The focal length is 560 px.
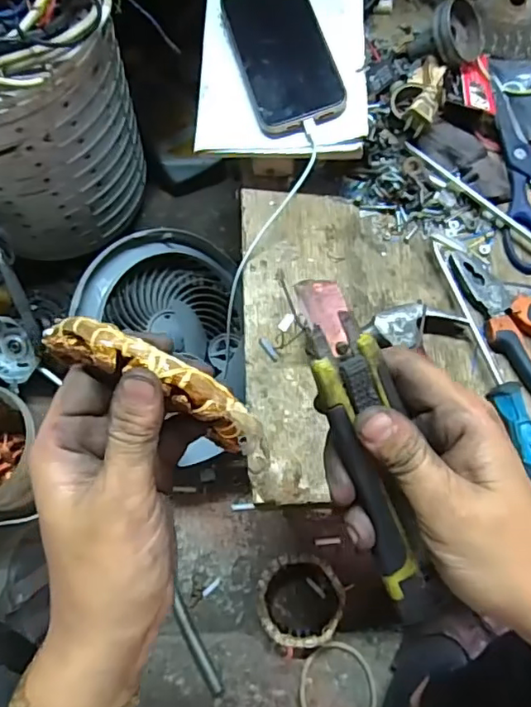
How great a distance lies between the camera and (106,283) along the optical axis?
65.9cm

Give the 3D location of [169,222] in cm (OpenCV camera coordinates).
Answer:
(-15.5, -21.2, 90.2)

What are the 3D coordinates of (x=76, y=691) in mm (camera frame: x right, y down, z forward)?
(-72, 128, 217)

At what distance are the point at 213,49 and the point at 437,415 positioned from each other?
442mm

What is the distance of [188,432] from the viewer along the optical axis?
0.28m

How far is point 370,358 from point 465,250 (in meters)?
0.32

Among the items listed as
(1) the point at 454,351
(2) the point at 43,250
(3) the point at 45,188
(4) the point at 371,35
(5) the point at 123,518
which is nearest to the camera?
(5) the point at 123,518

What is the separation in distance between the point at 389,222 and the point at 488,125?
5.86 inches

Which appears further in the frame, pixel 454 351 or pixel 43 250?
pixel 43 250

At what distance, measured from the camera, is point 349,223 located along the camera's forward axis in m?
0.51

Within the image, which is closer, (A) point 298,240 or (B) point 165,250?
(A) point 298,240

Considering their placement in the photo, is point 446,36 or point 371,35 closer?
point 446,36

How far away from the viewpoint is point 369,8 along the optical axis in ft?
1.90

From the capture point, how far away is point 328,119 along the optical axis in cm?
47.9

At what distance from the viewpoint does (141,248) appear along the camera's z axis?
0.69 m

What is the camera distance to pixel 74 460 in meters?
0.23

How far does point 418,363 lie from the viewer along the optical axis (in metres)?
0.23

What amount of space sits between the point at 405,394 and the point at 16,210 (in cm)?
61.2

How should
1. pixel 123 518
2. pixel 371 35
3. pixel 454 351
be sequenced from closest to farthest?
pixel 123 518
pixel 454 351
pixel 371 35

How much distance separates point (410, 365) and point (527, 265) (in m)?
0.32

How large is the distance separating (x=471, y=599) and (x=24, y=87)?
0.56 metres

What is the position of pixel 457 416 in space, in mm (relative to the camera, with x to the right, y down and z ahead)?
(77, 25, 226)

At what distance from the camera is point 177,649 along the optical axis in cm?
69.9
